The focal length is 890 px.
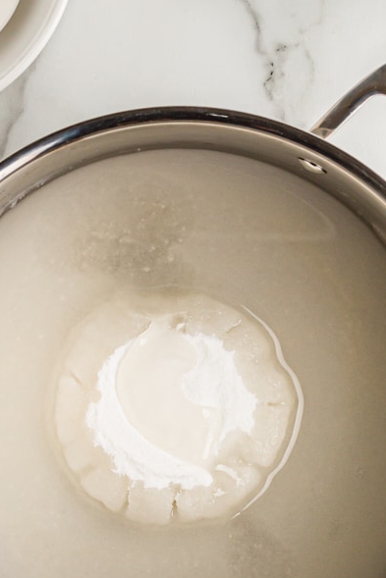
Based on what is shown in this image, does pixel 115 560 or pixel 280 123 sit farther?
pixel 115 560

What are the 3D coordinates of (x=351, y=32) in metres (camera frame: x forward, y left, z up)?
(0.64, -0.11, 0.19)

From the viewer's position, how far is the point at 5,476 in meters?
0.60

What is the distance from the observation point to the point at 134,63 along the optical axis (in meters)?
0.63

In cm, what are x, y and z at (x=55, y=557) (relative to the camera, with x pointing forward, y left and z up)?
(60, 9, -18)

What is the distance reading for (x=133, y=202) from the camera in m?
0.60

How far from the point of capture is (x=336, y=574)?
23.9 inches

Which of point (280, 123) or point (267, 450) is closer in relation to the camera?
point (280, 123)

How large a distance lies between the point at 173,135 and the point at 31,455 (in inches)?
9.4

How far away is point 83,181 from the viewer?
1.91 feet

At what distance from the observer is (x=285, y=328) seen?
2.07 feet

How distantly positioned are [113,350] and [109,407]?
4cm

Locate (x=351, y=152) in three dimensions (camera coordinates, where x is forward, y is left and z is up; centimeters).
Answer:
(65, -12, 10)

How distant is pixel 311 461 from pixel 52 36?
351mm

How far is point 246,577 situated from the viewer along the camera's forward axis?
61 cm

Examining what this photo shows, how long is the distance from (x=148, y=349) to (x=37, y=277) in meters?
0.10

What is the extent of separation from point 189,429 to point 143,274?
113mm

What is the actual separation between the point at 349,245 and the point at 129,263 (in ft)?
0.50

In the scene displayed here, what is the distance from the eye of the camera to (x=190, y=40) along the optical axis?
0.63 meters

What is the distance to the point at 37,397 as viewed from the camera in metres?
0.61
